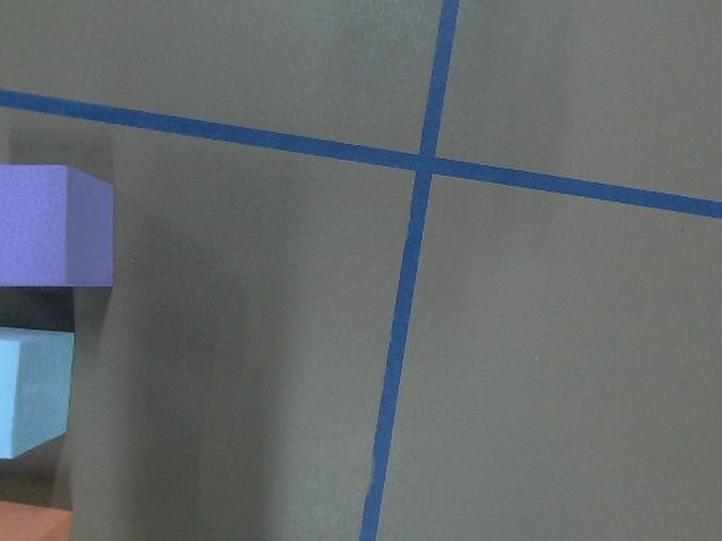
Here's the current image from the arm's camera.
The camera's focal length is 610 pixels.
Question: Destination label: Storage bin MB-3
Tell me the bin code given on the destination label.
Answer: The bin code is MB-3.

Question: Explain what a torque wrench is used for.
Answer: A torque wrench is used to tighten a bolt or nut to a specific torque.

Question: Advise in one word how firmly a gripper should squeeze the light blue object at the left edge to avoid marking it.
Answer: Gently

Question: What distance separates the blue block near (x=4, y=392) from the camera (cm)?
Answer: approximately 30.6 cm

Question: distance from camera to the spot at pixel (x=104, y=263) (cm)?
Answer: approximately 36.2 cm

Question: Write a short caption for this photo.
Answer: Colorful blocks beside crossing blue lines

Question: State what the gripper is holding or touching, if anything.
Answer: No gripper fingers are visible, and nothing can clearly be seen being held or touched.

